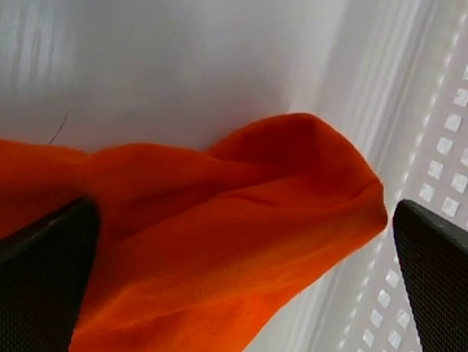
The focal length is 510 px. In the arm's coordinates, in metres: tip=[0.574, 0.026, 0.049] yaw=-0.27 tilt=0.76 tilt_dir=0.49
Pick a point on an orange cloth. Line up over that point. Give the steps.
Orange cloth: at (213, 235)
Going straight down, the gripper lands at: (235, 200)
Error right in the image ≈ -0.008 m
Error up in the image ≈ -0.009 m
Image right, in the arm's axes = (cos(yaw), sin(yaw)) = (cos(-0.27), sin(-0.27)) = (0.964, -0.267)
Image up, in the arm's axes = (-sin(yaw), cos(yaw)) = (0.267, 0.964)
Move = error right × image right + error up × image up = -0.008 × (0.964, -0.267) + (-0.009) × (0.267, 0.964) = (-0.010, -0.007) m
Target = tip + move = (0.574, 0.026) + (-0.010, -0.007) = (0.564, 0.019) m
Length of the move = √((-0.010)² + (-0.007)²) = 0.012 m
Lined up to begin with (within 0.02 m)? 0.012 < 0.02, so yes
